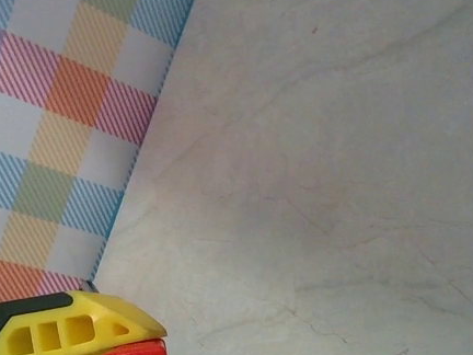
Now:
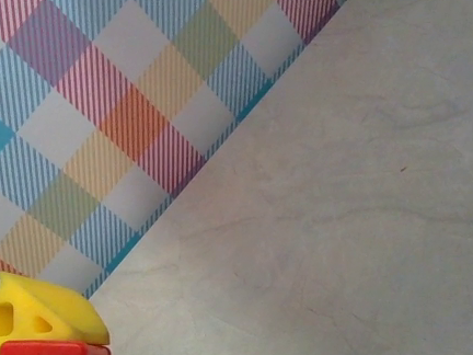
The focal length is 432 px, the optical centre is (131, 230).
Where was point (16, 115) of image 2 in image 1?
out of view
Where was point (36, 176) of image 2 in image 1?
[7, 175]
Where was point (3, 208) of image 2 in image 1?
out of view
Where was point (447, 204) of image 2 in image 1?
[356, 46]
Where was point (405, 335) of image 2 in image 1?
[346, 187]
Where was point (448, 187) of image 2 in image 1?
[354, 30]
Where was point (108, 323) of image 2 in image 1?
[118, 282]
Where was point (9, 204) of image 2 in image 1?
out of view
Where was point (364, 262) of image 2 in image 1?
[300, 134]
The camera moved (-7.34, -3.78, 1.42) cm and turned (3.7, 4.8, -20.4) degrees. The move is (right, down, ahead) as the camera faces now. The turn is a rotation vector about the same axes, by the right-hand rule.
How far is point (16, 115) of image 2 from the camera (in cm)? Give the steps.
Match in image 1: out of view, so can't triangulate
Estimated depth ≈ 63.4 cm
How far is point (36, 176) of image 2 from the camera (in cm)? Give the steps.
Match in image 1: (7, 175)
Lens distortion: small
Corrected for the turn = (7, 175) rotated by (-3.7, -4.8, 20.4) degrees = (-8, 155)
Disparity in x = -8 - 36 = -44 px
Pixels from centre = -8 - 131 = -139 px
Depth = (focal length × move right - pixels from centre × move ahead) / disparity = (432 × (-7.34) - (-139) × 1.42) / (-44) = (-3170.88 - (-197.38)) / (-44) = -2973.5 / (-44) = 67.6 cm
